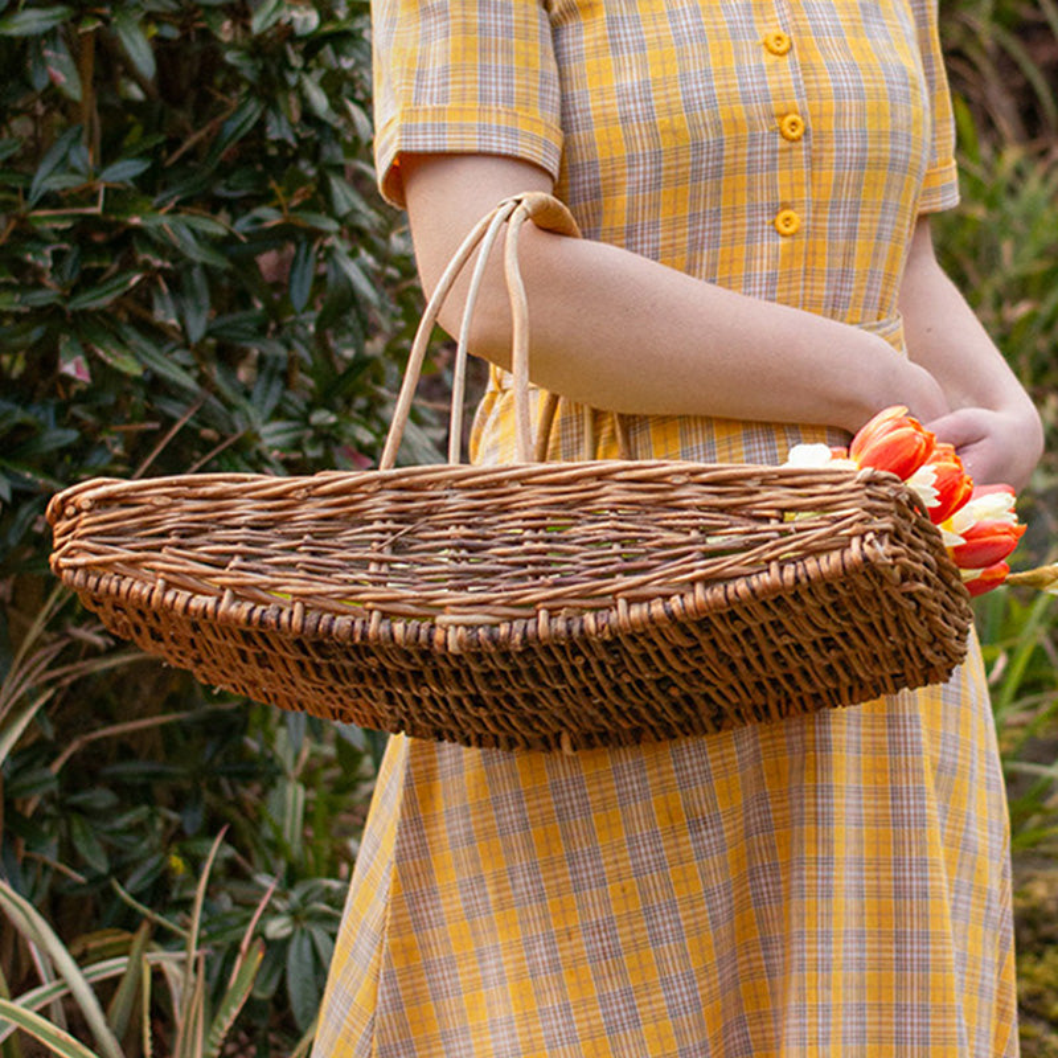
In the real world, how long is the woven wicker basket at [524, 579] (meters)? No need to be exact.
0.49 m

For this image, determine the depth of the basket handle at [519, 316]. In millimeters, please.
1222 mm

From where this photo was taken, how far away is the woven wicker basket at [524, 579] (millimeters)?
1129 mm

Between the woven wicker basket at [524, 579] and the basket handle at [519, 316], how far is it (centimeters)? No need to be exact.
18 cm

